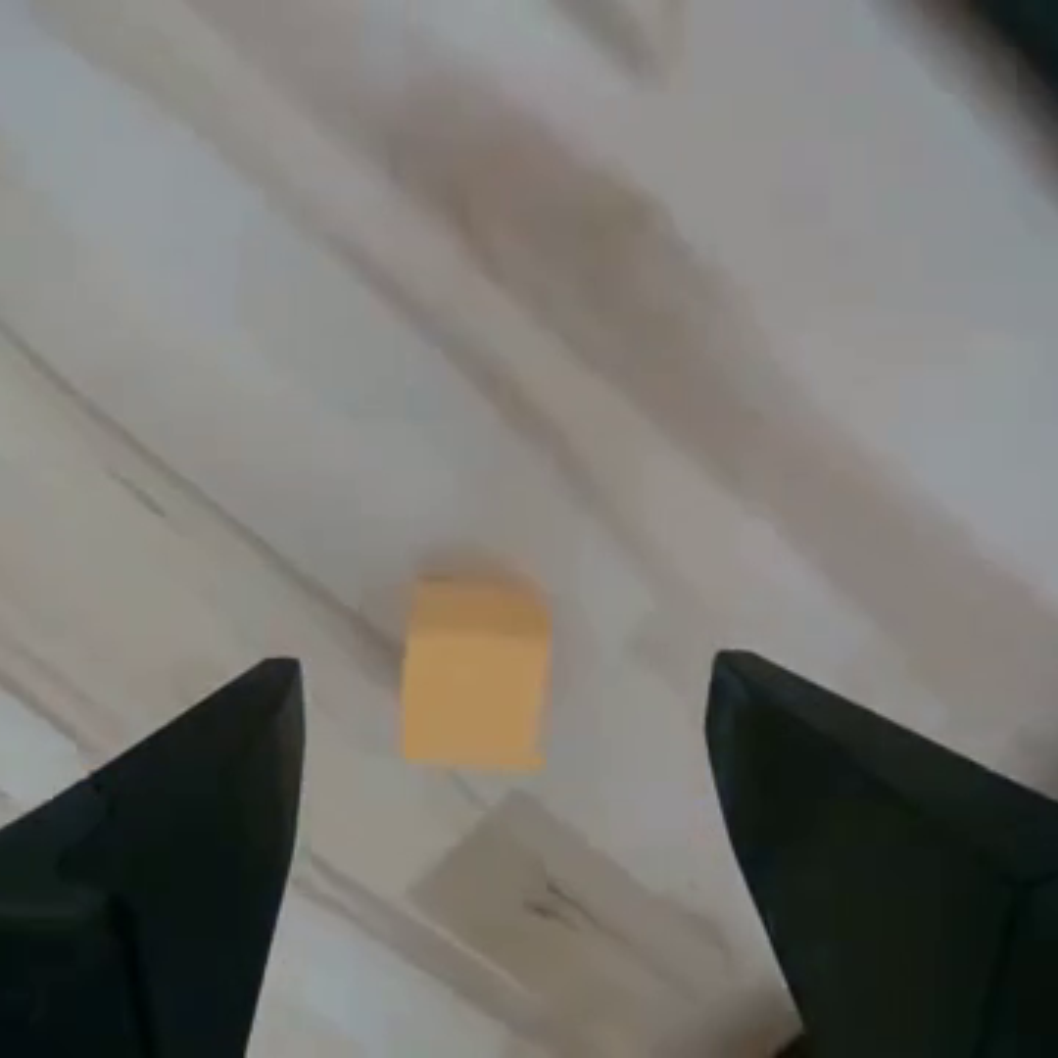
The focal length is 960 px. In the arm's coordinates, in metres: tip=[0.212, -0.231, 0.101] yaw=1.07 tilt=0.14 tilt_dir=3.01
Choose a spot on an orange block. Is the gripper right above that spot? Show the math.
Orange block: at (474, 689)
Where the gripper would land: (486, 506)
Error right in the image ≈ -0.002 m
Error up in the image ≈ -0.033 m
Image right, in the arm's axes = (cos(yaw), sin(yaw)) = (cos(1.07), sin(1.07)) = (0.480, 0.877)
Image up, in the arm's axes = (-sin(yaw), cos(yaw)) = (-0.877, 0.480)
Move = error right · image right + error up · image up = -0.002 · (0.480, 0.877) + (-0.033) · (-0.877, 0.480) = (0.028, -0.018) m
Goal = tip + move = (0.212, -0.231) + (0.028, -0.018) = (0.240, -0.249) m
Distance to move = √(0.028² + (-0.018)²) = 0.033 m
Lined up (within 0.02 m)? 0.033 ≥ 0.02, so no
